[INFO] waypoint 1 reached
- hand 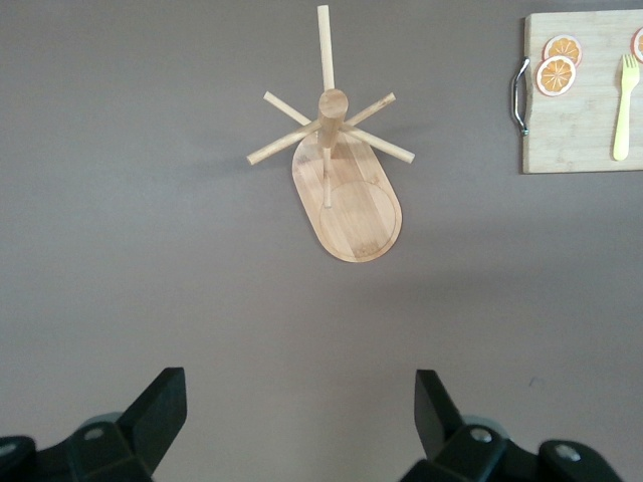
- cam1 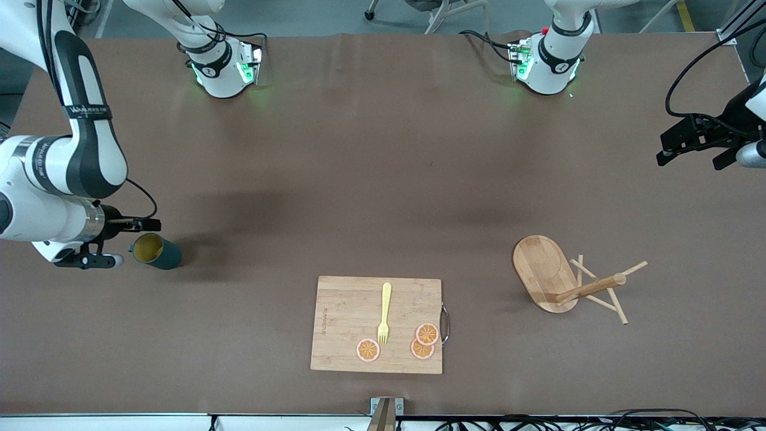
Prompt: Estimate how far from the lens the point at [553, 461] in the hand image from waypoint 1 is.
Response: 9.5 centimeters.

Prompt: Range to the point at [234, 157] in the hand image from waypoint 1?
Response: About 60.5 centimeters.

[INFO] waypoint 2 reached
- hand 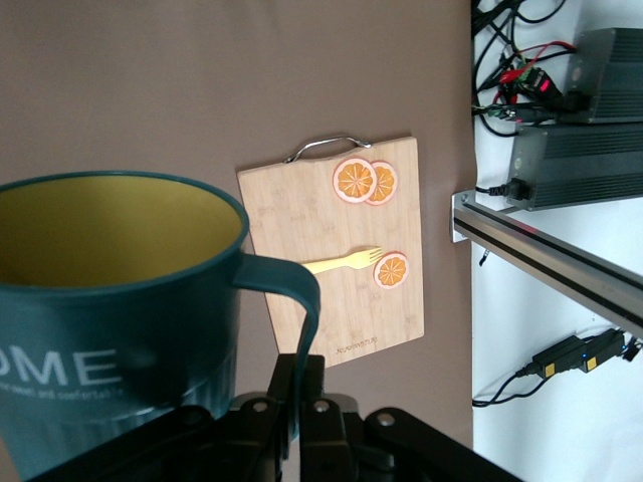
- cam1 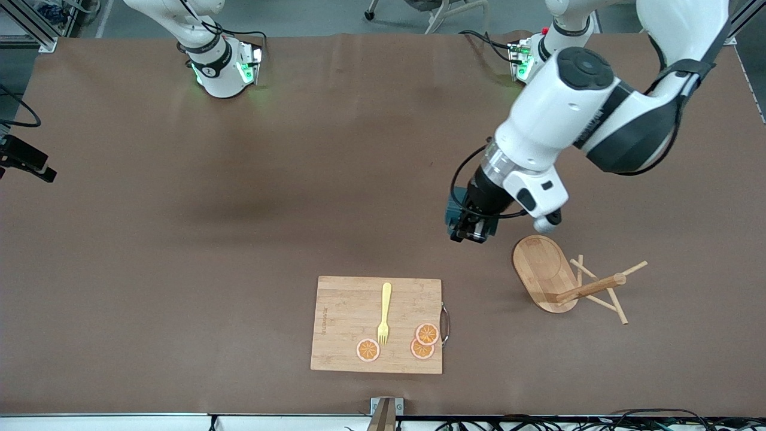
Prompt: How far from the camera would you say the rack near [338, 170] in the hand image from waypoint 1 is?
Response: Depth: 60.2 centimeters.

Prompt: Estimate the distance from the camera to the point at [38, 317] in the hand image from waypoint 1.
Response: Looks like 62.1 centimeters.

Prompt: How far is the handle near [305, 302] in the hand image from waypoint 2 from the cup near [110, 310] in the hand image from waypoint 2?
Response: I'd say 5.2 centimeters.

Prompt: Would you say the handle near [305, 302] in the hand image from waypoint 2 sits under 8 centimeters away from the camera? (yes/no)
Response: No.

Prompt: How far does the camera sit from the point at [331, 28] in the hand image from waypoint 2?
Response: The camera is 44.8 centimeters from the point at [331, 28] in the hand image from waypoint 2.

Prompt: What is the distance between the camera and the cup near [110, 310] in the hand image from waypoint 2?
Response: Its depth is about 8.5 centimeters.

